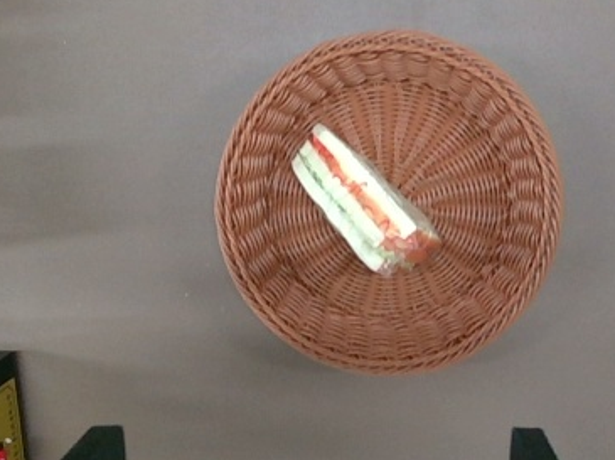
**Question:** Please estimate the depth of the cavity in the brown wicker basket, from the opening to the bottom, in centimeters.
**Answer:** 4.6

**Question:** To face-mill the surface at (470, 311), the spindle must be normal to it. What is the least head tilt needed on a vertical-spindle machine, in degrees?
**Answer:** 49

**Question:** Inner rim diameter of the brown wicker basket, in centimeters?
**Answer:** 27.4

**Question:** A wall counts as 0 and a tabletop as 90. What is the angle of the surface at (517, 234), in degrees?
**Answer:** 36

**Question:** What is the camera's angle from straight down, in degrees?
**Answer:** 11

